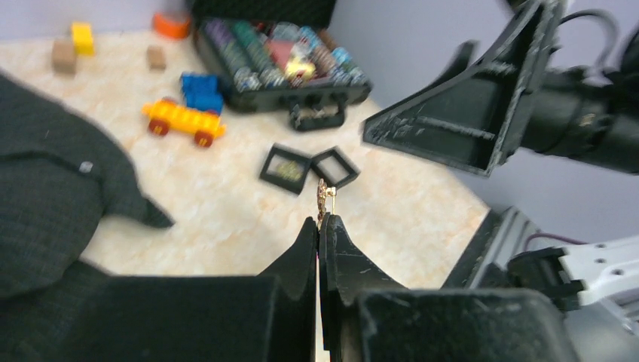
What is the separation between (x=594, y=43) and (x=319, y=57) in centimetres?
49.4

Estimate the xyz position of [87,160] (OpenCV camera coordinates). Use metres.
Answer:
(-0.284, -0.025, 0.387)

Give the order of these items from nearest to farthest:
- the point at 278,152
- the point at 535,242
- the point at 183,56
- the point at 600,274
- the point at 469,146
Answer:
the point at 469,146 < the point at 600,274 < the point at 278,152 < the point at 183,56 < the point at 535,242

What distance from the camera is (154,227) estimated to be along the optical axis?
1.258ft

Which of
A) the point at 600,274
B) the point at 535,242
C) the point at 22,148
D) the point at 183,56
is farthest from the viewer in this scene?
the point at 535,242

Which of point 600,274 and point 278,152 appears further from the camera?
point 278,152

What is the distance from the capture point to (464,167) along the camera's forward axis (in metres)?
0.20

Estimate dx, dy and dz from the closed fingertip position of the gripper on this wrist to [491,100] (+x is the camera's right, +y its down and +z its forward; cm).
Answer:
(10.2, -6.9, 4.9)

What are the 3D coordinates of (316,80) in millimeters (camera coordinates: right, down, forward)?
(-17, -197, 637)

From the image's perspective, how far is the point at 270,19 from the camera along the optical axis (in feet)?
2.29

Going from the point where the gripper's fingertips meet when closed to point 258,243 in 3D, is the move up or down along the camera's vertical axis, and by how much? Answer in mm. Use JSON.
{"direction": "down", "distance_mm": 66}

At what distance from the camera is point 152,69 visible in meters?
0.56

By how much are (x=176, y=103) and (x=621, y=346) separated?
890 millimetres

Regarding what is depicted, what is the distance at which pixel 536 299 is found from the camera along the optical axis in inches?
1.29

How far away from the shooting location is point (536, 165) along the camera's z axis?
689mm

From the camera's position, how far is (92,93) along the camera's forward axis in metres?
0.48

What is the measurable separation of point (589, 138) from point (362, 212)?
0.36m

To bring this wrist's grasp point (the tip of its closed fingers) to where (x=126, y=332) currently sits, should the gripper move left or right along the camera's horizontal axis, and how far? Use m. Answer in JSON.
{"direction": "left", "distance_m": 0.019}

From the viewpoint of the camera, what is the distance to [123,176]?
0.40 meters

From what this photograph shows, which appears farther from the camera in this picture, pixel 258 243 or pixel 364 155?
pixel 364 155

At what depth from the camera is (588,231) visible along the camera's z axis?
2.208ft

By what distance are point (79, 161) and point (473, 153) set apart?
0.42 metres

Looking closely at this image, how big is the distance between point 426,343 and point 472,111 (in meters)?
0.20

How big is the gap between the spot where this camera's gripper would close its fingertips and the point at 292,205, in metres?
0.36

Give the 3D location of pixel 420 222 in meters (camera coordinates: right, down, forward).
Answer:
(0.176, 0.076, 0.596)

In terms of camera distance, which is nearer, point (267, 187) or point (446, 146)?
point (446, 146)
